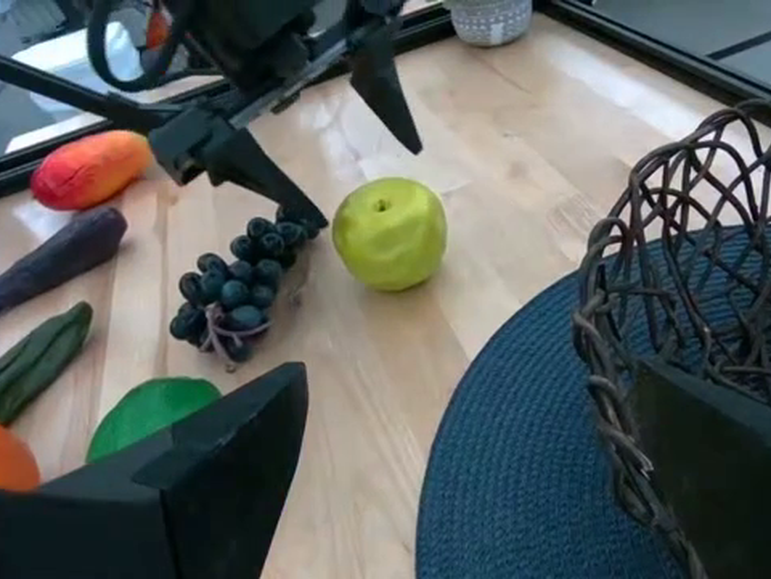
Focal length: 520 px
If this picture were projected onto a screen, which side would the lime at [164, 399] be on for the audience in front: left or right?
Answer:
Left.
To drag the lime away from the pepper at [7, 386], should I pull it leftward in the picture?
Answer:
No.
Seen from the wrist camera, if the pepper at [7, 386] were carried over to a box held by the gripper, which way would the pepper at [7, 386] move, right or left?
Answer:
Right.
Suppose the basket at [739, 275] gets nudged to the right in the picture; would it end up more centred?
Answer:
No.
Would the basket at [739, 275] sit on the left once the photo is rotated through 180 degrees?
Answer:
Yes.
